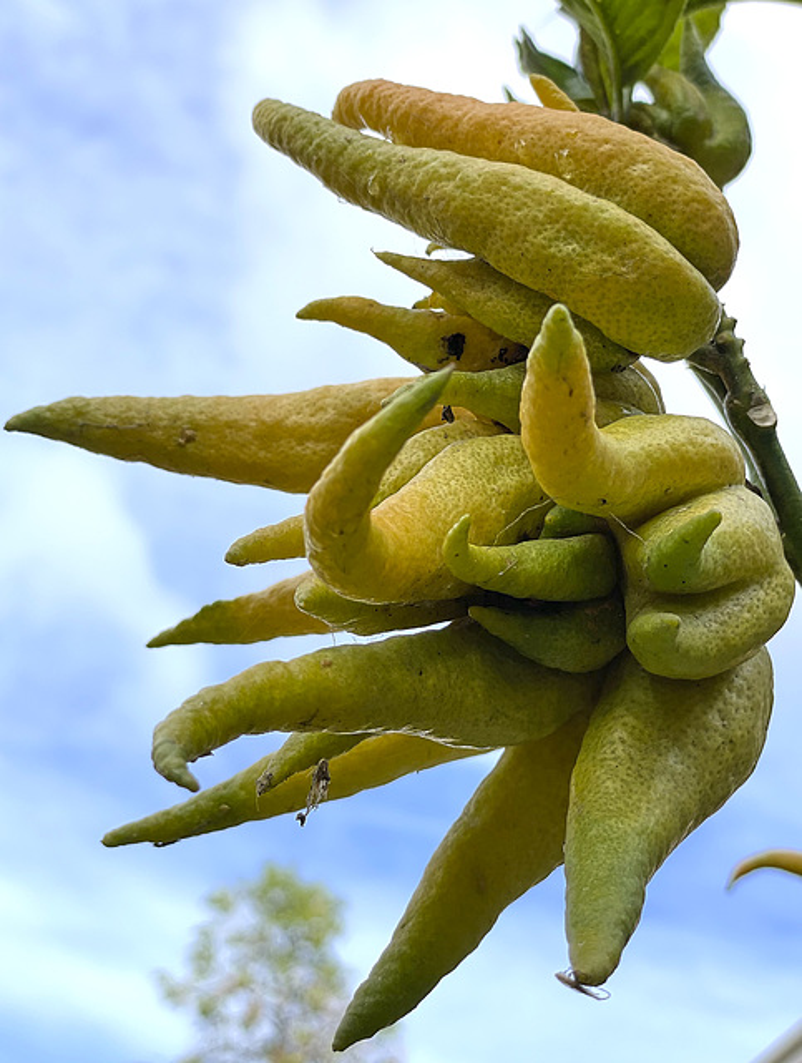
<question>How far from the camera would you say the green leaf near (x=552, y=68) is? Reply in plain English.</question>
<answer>The camera is separated from the green leaf near (x=552, y=68) by 40.6 centimetres.</answer>
